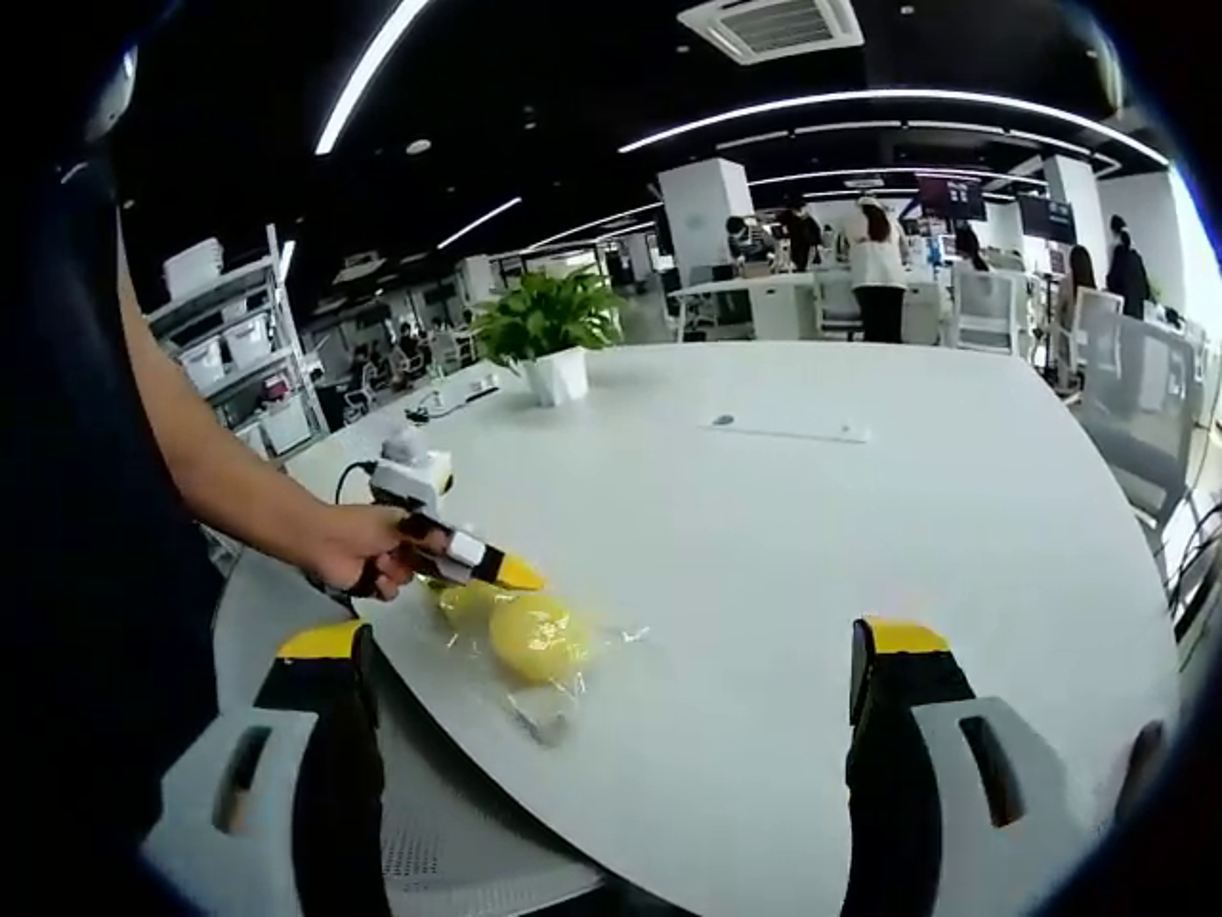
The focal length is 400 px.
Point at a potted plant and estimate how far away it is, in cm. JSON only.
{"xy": [541, 329], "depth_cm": 82.7}
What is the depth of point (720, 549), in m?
0.389
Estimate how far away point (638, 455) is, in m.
0.619
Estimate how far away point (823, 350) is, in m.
0.907
